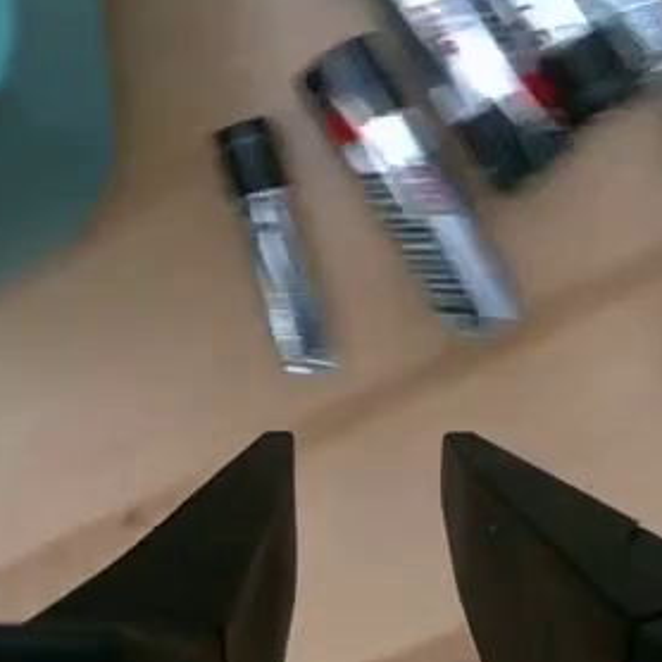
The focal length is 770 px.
Need depth of the silvery battery at pixel column 379, row 132 from the camera.
A: 12 cm
B: 22 cm
C: 3 cm
D: 6 cm
Answer: A
what length is the silvery battery at pixel column 379, row 132
A: 5 cm
B: 2 cm
C: 3 cm
D: 8 cm
Answer: A
